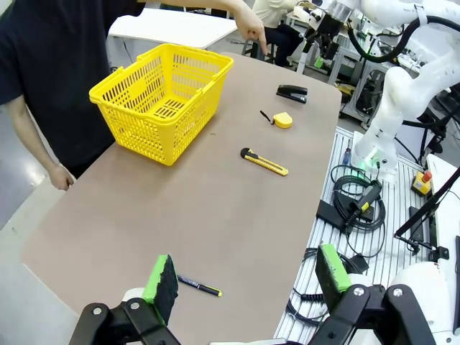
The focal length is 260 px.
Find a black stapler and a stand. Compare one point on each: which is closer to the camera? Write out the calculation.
Black stapler: at (292, 93), depth ~ 92.8 cm
Stand: at (369, 214), depth ~ 80.1 cm
Depths: 80.1 < 92.8
Closer to the camera: stand
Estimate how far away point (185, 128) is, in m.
0.615
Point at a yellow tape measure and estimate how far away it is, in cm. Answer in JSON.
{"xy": [282, 119], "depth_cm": 82.2}
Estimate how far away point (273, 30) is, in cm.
217.1
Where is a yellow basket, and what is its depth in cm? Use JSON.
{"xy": [164, 97], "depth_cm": 84.1}
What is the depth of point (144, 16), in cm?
153.6
